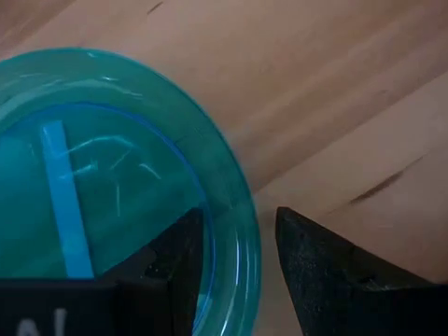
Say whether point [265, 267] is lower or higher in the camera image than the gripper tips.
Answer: Lower
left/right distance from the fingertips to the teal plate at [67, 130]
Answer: Left 7.0 cm
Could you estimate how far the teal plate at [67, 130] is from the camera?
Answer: Roughly 12.2 cm
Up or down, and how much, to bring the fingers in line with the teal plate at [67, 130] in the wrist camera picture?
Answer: Up 2.9 cm
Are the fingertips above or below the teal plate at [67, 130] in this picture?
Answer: Below
